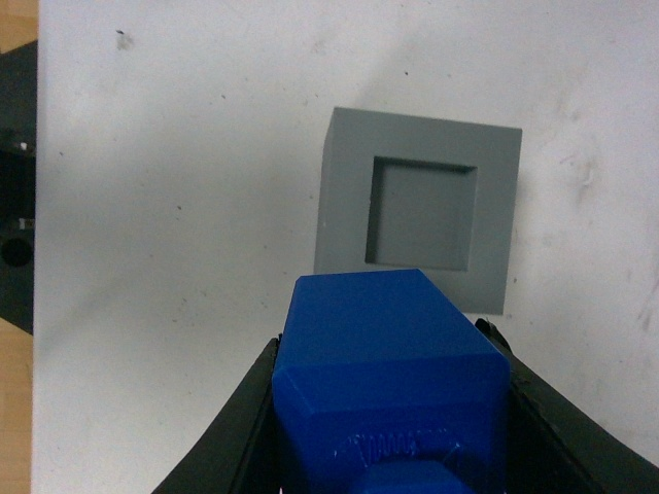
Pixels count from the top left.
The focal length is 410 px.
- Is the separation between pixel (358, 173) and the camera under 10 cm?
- Nope
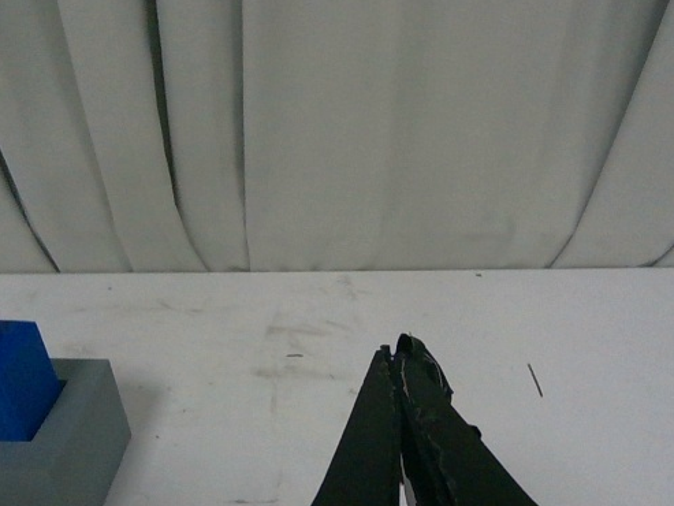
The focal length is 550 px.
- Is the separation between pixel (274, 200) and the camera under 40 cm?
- Nope
